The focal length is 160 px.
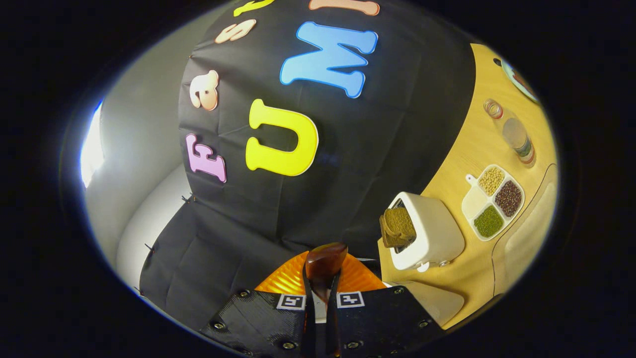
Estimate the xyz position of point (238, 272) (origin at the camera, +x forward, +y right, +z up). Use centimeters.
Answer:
(78.5, -52.6, -66.5)

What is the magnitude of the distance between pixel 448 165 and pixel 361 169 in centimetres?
32.0

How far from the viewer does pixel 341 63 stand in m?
0.367

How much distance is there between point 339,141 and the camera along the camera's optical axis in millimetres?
522

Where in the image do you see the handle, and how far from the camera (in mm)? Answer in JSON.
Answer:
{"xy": [324, 266], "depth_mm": 90}

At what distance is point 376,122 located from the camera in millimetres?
459

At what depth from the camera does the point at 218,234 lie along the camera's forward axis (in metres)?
0.814

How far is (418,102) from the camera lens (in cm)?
38.0

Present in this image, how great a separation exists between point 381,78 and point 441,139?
31.3 cm

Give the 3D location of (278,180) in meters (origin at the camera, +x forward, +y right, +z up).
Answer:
(0.656, -0.170, 0.009)

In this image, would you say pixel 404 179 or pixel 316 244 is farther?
pixel 316 244

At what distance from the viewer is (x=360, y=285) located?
0.080 m

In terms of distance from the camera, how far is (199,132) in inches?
23.29

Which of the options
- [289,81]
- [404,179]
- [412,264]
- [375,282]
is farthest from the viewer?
[404,179]

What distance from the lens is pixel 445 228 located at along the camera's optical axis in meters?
0.274

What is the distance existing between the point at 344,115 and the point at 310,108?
0.115 metres

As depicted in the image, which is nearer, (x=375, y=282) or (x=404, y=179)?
(x=375, y=282)

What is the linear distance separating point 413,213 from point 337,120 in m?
0.386
